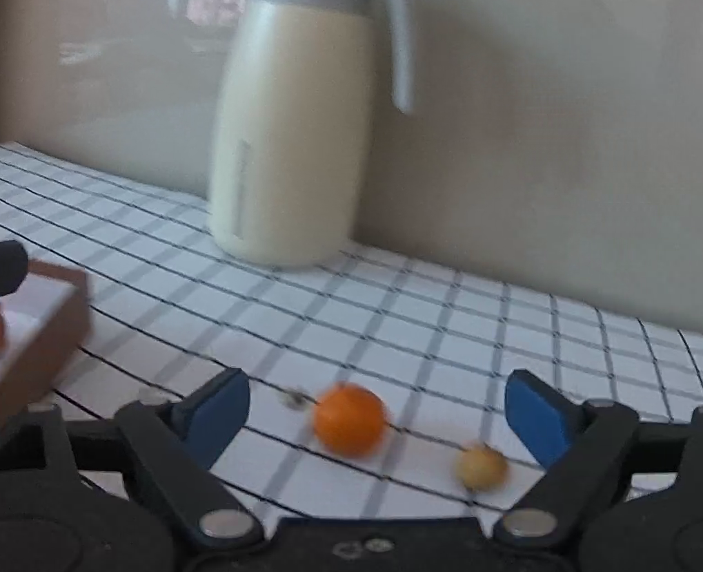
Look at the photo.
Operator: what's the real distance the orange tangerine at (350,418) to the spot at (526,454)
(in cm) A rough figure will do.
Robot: 11 cm
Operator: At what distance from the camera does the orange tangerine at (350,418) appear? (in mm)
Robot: 252 mm
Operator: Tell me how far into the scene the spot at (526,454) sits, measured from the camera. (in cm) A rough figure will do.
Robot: 28 cm
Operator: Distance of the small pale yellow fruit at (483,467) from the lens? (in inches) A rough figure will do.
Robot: 10 in
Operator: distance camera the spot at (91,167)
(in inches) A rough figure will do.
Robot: 24 in
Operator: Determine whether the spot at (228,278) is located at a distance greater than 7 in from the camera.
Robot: yep
